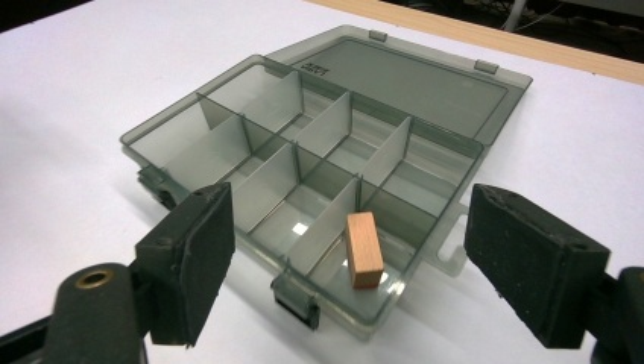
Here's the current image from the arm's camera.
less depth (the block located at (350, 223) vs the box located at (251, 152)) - the block
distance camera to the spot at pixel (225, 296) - 18.7 centimeters
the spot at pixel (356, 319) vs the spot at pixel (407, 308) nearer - the spot at pixel (356, 319)
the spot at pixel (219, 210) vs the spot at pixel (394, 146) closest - the spot at pixel (219, 210)
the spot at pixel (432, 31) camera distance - 40.7 centimeters
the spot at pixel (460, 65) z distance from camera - 31.5 centimeters
